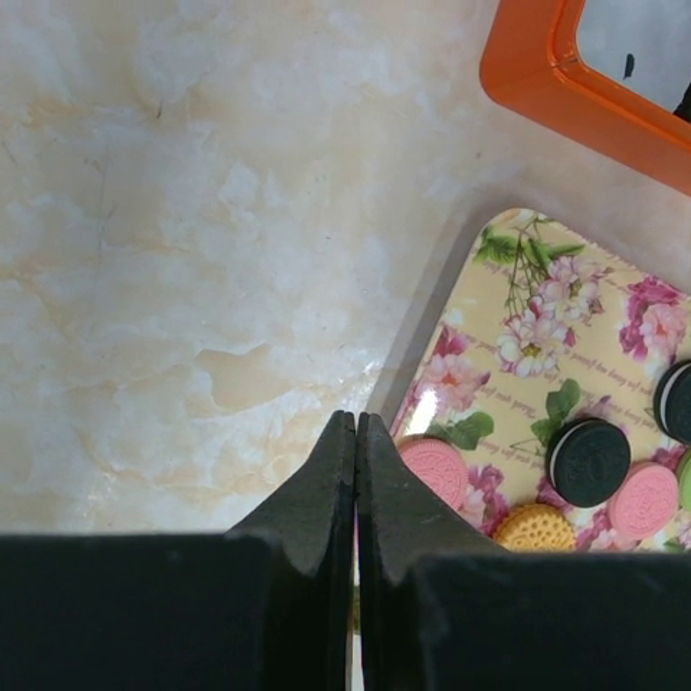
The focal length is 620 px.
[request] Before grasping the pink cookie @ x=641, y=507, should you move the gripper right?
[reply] Yes
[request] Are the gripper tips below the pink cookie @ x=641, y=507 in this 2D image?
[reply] No.
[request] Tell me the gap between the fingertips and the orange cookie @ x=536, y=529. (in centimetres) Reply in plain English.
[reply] Measured from the fingertips, the orange cookie @ x=536, y=529 is 20.3cm away.
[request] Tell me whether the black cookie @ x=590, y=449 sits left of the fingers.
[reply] No
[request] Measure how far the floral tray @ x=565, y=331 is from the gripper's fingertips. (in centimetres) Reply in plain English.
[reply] Distance from the fingertips to the floral tray @ x=565, y=331: 19.5cm.
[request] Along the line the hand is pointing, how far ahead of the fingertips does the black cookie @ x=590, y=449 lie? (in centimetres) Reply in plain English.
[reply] Along the gripper's pointing direction, the black cookie @ x=590, y=449 lies ahead of the fingertips by 8.1cm.
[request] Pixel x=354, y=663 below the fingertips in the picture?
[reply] Yes.
